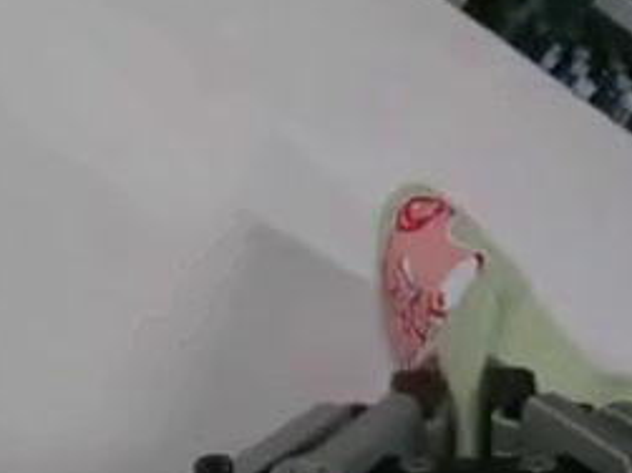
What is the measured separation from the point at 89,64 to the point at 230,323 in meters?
0.10

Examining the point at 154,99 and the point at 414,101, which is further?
the point at 414,101

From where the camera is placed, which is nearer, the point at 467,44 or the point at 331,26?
the point at 331,26

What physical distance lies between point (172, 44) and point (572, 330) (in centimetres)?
19.6

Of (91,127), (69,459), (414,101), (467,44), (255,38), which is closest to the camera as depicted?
(69,459)

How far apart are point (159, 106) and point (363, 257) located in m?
0.09

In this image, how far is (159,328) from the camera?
0.23 m

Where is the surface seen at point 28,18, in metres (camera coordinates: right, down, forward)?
(-0.092, -0.071, 0.276)

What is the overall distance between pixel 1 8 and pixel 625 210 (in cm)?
33.6

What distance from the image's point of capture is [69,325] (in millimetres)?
213

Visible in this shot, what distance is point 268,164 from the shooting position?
0.30 m

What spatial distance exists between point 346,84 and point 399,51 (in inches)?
2.56

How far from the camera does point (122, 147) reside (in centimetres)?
26.3

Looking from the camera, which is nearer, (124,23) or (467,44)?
(124,23)

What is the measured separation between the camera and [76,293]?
8.66 inches

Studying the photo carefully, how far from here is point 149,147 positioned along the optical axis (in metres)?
0.27

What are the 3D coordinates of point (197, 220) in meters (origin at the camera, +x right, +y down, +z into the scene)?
(-0.035, -0.005, 0.260)

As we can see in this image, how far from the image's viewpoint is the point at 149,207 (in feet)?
0.83

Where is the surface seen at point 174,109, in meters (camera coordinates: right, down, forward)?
(-0.047, -0.044, 0.289)

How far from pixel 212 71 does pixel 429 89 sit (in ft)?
0.44

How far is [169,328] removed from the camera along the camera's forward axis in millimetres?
229

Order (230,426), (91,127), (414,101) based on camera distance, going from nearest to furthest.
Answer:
(230,426) → (91,127) → (414,101)

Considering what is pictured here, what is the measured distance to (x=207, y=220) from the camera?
0.26m
